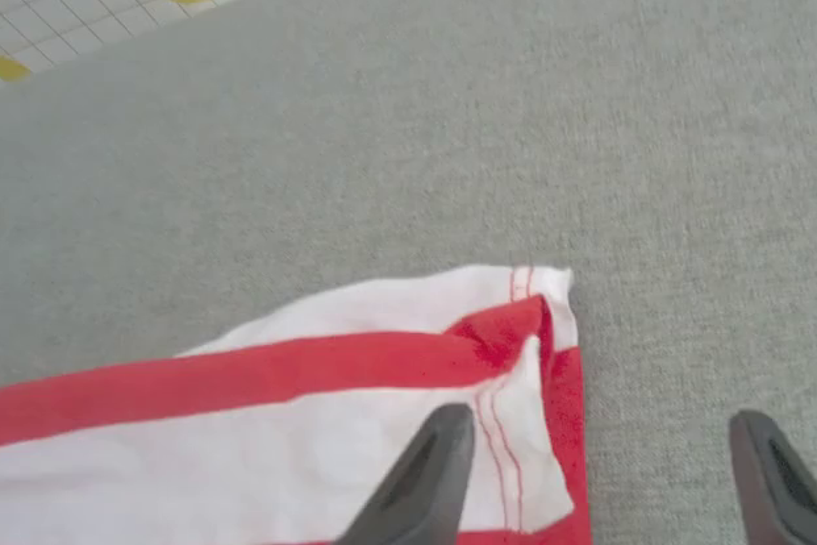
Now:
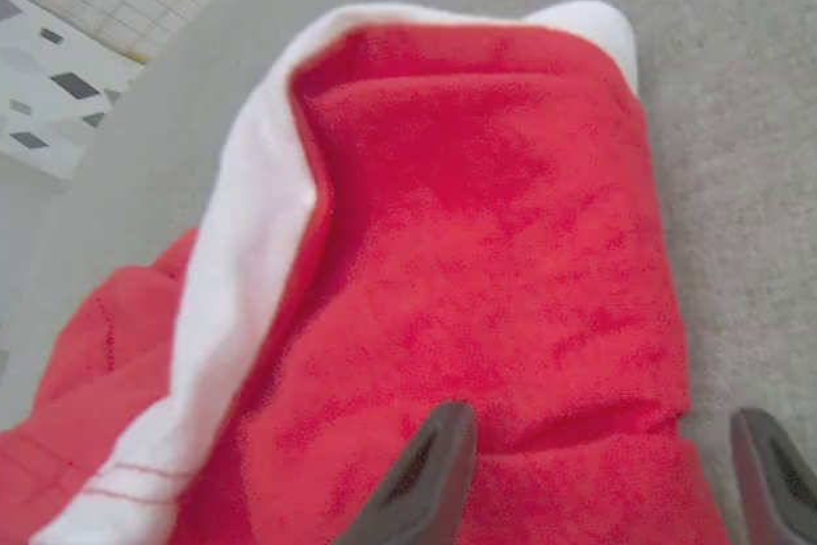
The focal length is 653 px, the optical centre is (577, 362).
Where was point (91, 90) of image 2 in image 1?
out of view
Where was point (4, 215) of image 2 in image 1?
out of view
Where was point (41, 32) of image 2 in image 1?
out of view
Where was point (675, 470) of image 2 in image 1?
out of view
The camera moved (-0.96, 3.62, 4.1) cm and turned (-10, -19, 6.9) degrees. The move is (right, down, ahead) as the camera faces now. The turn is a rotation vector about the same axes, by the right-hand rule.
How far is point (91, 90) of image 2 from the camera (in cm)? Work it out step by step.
In image 1: out of view, so can't triangulate
Depth by eye ≈ 119.9 cm
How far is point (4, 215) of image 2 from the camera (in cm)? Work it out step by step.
In image 1: out of view, so can't triangulate
Depth by eye ≈ 168.6 cm
